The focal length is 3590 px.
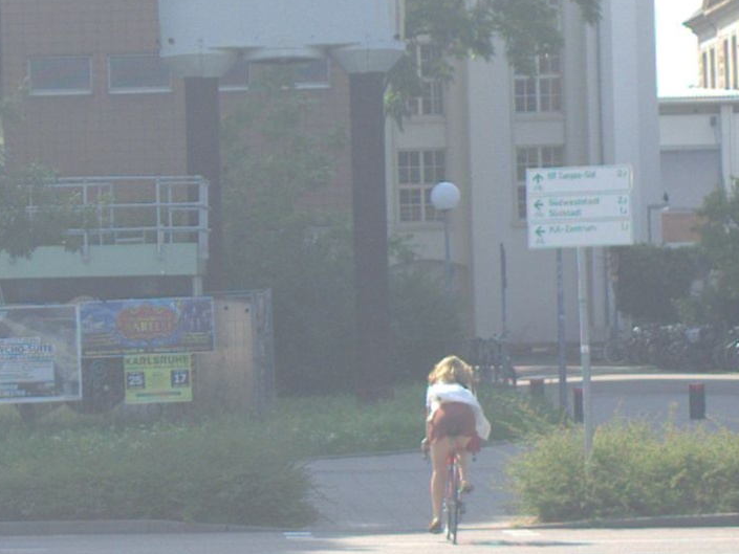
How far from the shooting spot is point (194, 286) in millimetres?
45991

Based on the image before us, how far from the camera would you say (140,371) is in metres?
45.9

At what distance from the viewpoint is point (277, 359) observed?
46453mm

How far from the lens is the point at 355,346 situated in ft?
183

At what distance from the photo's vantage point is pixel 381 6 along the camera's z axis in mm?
51982

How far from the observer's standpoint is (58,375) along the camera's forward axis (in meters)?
44.8

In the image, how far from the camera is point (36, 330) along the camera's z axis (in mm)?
44836

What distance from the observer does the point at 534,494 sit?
36915mm

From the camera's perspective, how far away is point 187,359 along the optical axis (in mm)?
45116
